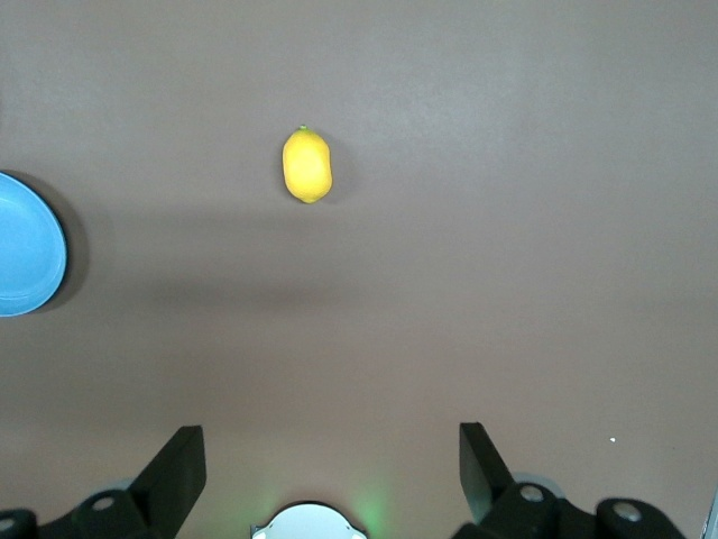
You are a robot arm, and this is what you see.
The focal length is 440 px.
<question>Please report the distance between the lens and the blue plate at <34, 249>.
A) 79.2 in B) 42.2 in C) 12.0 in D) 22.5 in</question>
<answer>D</answer>
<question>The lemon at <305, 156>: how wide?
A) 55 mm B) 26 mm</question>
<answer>A</answer>
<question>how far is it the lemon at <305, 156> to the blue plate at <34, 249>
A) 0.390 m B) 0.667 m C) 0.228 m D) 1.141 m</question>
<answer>A</answer>
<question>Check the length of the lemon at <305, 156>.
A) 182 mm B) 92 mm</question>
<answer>B</answer>
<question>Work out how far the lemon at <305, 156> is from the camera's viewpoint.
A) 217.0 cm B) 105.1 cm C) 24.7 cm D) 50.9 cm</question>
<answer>D</answer>
